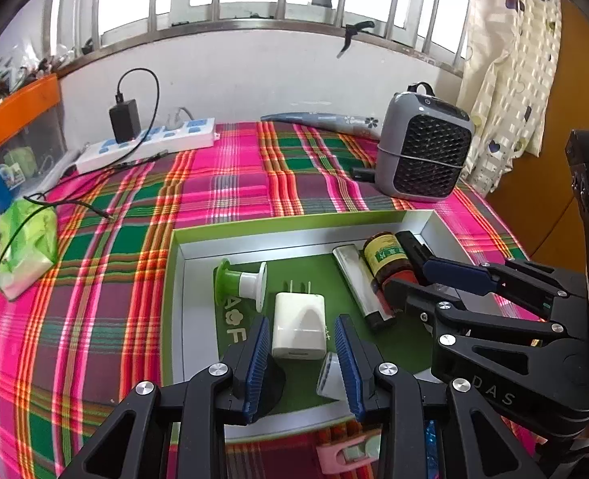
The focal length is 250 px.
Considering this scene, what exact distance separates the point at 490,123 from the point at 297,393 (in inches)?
28.03

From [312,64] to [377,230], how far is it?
469mm

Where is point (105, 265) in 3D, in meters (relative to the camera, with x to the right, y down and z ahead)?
(-0.174, 0.021, 0.180)

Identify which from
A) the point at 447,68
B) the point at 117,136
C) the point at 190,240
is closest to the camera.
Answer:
the point at 190,240

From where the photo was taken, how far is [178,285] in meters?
0.165

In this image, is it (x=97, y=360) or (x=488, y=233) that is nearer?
(x=97, y=360)

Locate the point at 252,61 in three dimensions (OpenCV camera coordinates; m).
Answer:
(-0.092, -0.389, 0.435)

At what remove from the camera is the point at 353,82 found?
0.517 metres

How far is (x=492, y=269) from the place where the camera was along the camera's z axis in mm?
124

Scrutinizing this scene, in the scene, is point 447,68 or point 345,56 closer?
point 345,56

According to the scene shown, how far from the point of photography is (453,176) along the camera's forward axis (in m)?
0.251

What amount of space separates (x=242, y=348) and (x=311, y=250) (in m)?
0.131

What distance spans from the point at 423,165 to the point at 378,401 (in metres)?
0.251

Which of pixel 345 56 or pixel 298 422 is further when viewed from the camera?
pixel 345 56

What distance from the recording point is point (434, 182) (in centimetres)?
25.4

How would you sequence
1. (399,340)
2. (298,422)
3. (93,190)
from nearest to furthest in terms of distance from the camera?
(298,422)
(399,340)
(93,190)

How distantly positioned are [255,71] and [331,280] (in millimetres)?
495

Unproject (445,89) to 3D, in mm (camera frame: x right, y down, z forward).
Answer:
(458, -473, 560)

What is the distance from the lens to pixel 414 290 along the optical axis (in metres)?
0.126

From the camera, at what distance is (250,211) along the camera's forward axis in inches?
9.56

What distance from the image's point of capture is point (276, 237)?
0.653 ft

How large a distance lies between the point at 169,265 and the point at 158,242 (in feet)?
0.227

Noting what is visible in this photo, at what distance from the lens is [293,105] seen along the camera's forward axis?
533 mm
